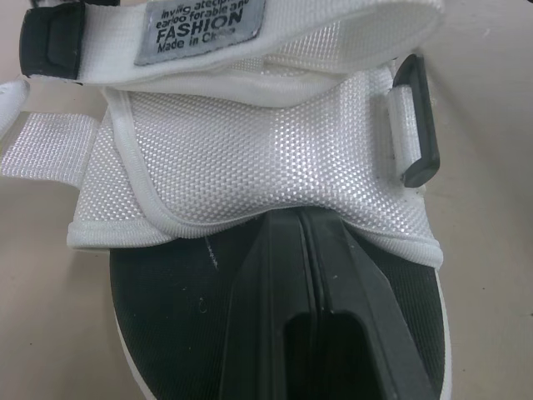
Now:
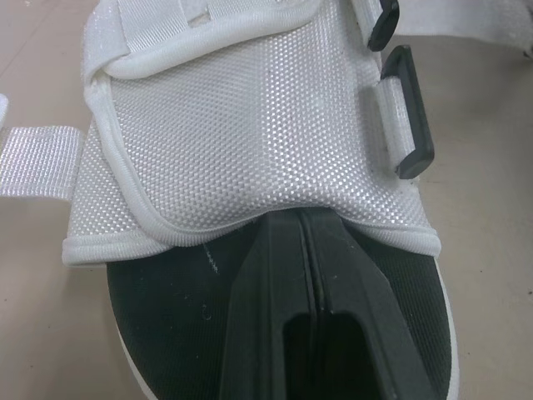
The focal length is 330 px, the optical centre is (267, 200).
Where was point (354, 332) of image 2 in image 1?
on the gripper
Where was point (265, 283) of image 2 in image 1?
on the gripper
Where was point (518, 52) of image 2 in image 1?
out of view
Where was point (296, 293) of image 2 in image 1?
on the gripper
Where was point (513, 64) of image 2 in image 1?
out of view
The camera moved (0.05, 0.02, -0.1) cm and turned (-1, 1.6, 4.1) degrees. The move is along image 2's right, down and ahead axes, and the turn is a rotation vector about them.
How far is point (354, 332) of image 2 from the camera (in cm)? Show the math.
In image 1: it moves with the camera, so can't triangulate
Depth by eye ≈ 5.5 cm
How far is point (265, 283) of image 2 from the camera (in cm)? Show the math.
In image 1: it moves with the camera, so can't triangulate
Depth by eye ≈ 6.1 cm
